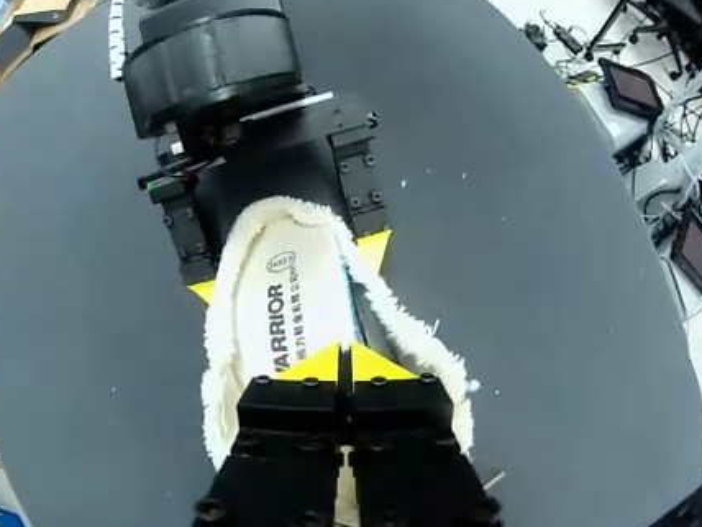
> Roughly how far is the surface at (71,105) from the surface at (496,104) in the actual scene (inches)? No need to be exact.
16
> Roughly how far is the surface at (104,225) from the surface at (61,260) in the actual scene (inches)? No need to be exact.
2
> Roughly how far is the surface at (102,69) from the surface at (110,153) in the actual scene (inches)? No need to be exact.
5
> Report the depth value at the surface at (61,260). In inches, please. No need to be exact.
9
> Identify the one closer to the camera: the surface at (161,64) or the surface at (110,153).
surface at (161,64)
